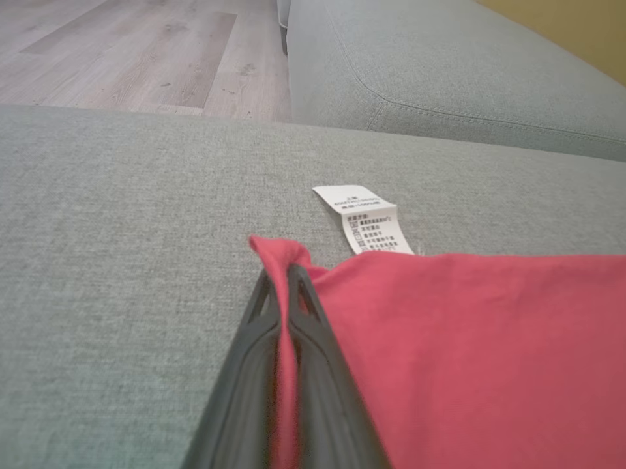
Input: For pixel column 313, row 403 and pixel column 599, row 443, whose distance to the camera is larger?
Output: Pixel column 599, row 443
Input: Which one is deeper in the image, pixel column 271, row 329 or pixel column 238, row 70?
Output: Pixel column 238, row 70
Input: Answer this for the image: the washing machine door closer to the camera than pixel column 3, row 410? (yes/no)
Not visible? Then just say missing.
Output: missing
